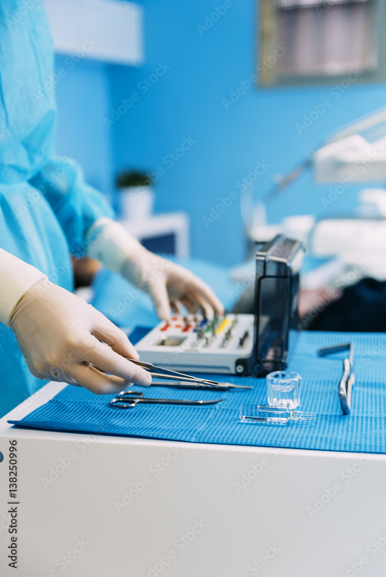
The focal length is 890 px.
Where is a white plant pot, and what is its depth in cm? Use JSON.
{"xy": [136, 202], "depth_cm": 289.1}
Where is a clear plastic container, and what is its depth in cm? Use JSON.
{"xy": [272, 415], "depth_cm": 83.8}
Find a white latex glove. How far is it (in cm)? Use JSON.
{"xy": [72, 341], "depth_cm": 78.5}
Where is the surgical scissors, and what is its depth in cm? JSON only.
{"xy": [138, 397], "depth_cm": 88.4}
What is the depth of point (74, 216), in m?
1.17
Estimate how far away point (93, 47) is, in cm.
265.6
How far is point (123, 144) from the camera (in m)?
3.19
